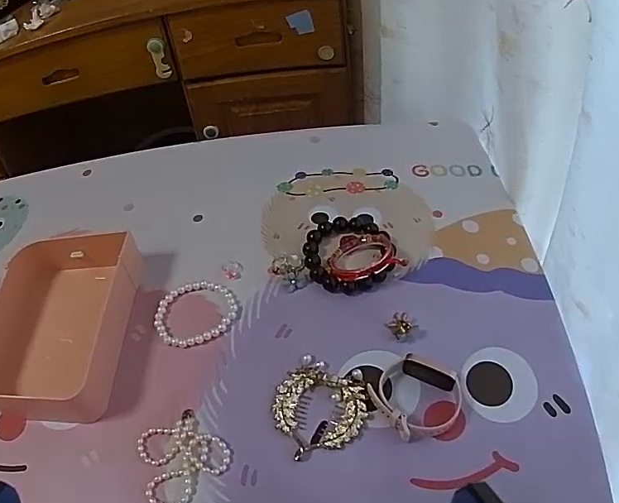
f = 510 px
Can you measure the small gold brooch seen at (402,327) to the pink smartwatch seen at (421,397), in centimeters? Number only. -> 6.0
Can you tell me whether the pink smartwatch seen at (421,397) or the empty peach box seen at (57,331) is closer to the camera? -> pink smartwatch
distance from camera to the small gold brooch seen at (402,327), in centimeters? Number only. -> 40.5
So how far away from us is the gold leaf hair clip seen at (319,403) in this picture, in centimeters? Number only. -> 37.5
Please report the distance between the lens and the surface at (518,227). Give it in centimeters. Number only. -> 49.2
